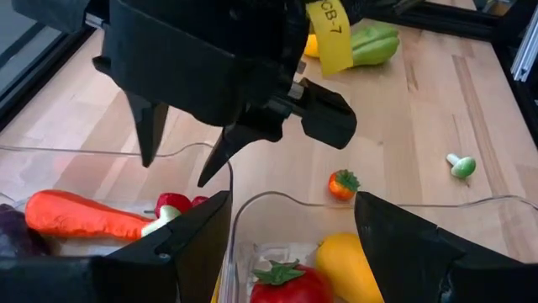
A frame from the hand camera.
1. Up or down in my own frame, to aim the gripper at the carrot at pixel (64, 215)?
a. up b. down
b
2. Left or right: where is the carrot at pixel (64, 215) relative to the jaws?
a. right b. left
b
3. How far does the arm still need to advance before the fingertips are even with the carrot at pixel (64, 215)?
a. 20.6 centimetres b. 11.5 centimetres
b
